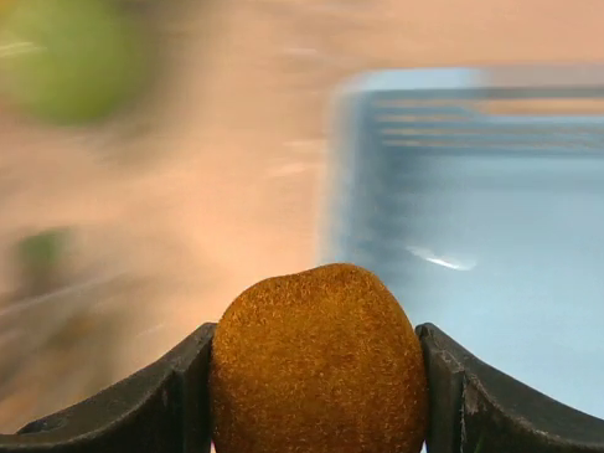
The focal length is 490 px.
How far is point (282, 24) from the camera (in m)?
0.35
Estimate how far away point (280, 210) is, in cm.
33.9
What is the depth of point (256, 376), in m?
0.11
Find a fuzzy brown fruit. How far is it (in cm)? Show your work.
Pixel: (318, 406)
Opposite edges: (212, 405), (428, 393)
Size in the image = √((428 - 212)² + (405 - 393)²) = 216 px
True size ≈ 5.3 cm
Distance = focal length · true size / size in the image = 490 · 5.3 / 216 = 12.0 cm
